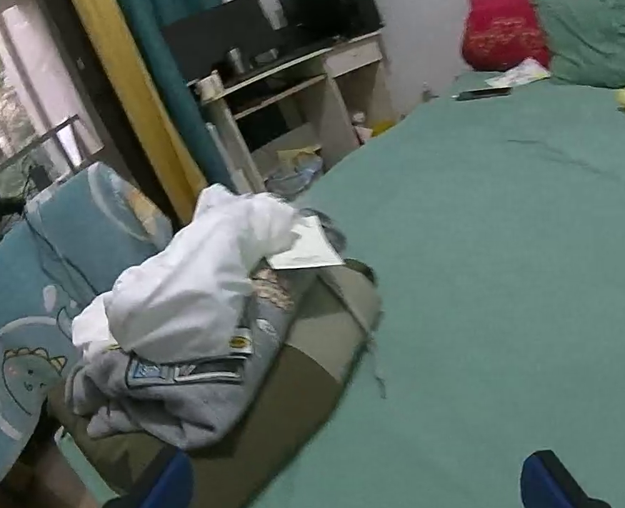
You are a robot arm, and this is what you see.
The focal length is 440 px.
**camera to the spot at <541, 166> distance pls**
Around 66.9 centimeters

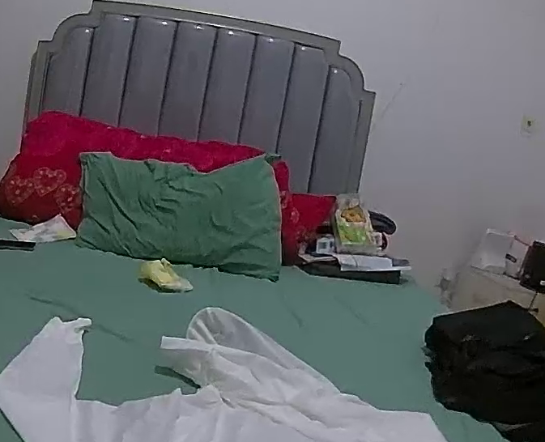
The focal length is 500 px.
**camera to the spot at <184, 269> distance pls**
Around 138.5 centimeters

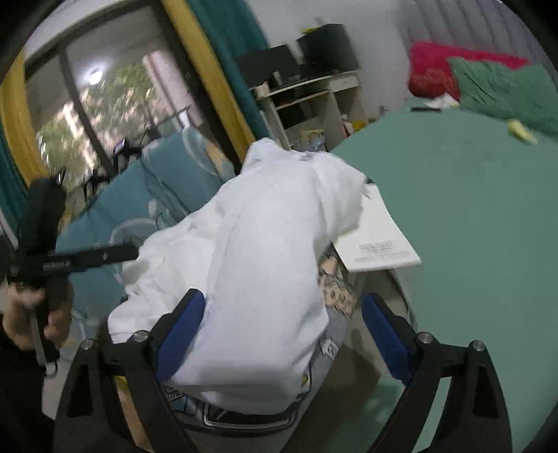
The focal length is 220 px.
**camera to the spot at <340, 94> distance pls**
Around 153.1 centimeters

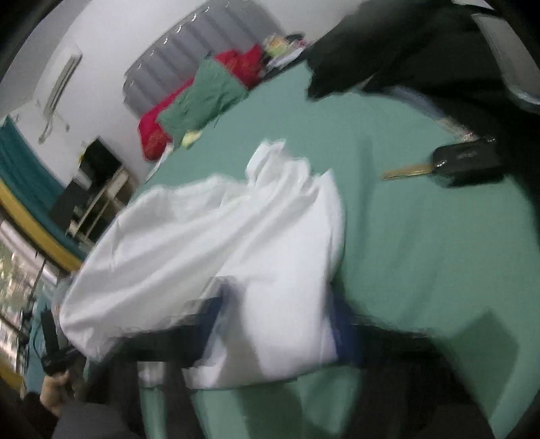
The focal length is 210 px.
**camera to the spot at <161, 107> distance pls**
Around 126.4 centimeters

